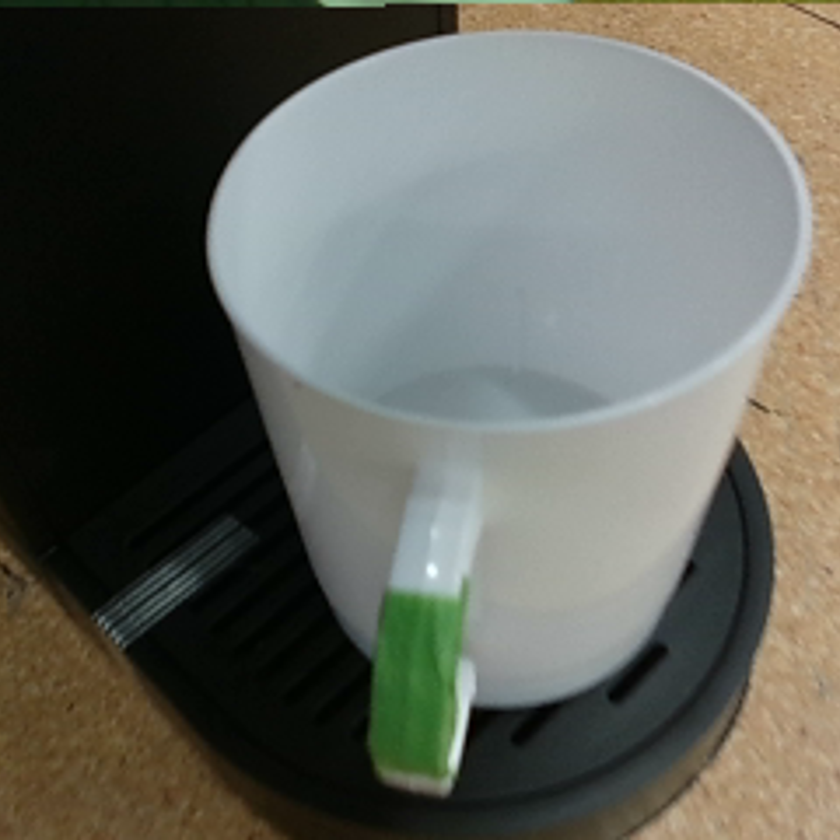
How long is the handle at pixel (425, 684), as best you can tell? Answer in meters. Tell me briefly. The longest measurement of the handle at pixel (425, 684) is around 0.035 meters.
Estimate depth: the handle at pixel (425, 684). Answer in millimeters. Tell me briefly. Measured from the camera, the handle at pixel (425, 684) is 109 millimeters away.
